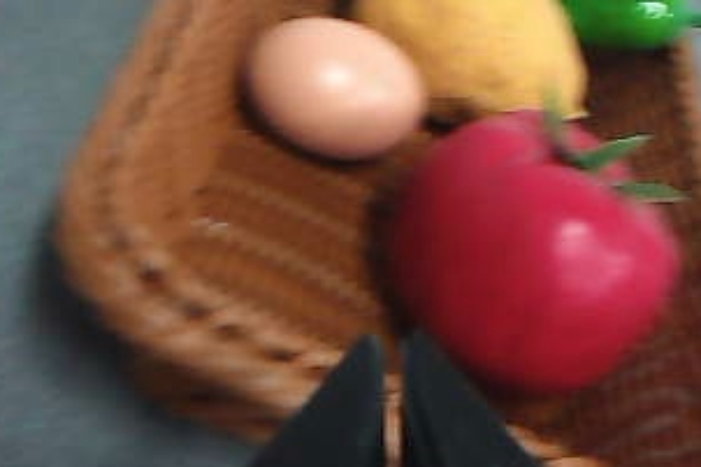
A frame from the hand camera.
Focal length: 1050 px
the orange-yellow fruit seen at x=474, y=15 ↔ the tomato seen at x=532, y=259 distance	11.6 cm
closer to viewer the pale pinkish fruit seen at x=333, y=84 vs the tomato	the tomato
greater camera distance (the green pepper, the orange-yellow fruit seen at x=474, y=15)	the green pepper
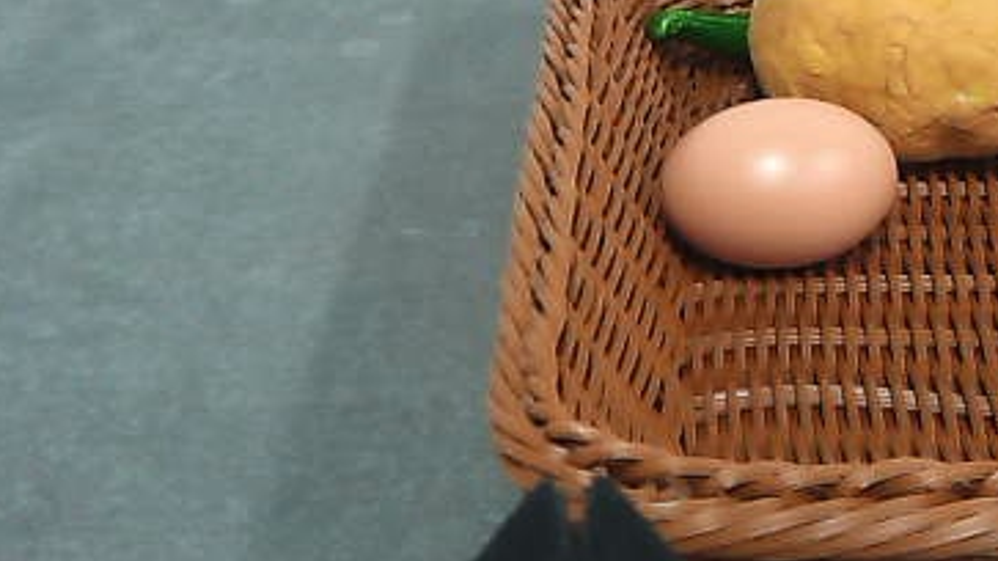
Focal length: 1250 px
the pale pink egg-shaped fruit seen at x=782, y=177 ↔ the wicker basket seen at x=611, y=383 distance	7.9 cm
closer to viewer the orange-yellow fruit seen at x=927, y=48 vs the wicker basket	the wicker basket
